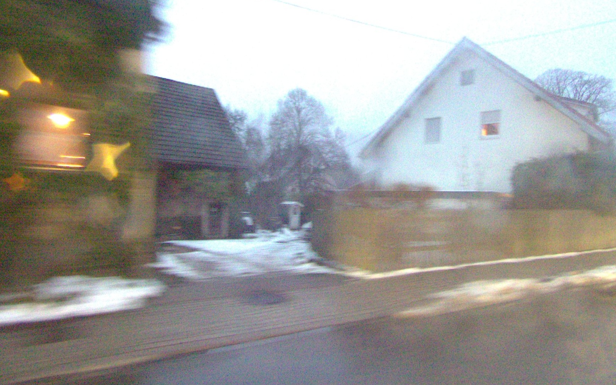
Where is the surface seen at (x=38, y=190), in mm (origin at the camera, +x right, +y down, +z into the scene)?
(-4122, -24, 5621)

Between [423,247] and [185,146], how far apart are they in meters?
14.4

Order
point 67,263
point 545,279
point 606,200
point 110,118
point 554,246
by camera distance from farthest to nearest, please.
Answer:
1. point 606,200
2. point 554,246
3. point 545,279
4. point 110,118
5. point 67,263

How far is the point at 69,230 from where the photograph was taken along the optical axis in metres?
5.88

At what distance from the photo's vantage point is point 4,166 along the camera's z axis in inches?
200

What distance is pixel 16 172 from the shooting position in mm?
5267

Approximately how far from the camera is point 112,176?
6.39 m

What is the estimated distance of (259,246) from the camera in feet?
46.3

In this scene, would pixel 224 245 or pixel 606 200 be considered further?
pixel 224 245

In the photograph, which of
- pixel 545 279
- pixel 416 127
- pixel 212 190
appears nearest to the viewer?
pixel 545 279

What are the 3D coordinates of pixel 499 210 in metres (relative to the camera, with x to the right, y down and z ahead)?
(4.72, 0.43, 9.19)

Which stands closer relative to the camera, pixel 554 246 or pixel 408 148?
pixel 554 246

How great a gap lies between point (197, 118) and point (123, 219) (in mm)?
15436

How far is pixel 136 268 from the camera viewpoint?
6.53m

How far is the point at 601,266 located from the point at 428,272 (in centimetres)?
450

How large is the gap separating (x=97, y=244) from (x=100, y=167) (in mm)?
1247

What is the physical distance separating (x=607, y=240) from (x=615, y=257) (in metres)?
3.21

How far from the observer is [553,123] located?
16.4m

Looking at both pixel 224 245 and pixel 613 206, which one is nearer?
pixel 613 206

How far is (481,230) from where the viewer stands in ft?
29.2

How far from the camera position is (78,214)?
5.92 meters

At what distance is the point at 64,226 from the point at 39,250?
49cm

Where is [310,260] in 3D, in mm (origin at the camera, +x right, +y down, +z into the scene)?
(51, 1699, 9646)
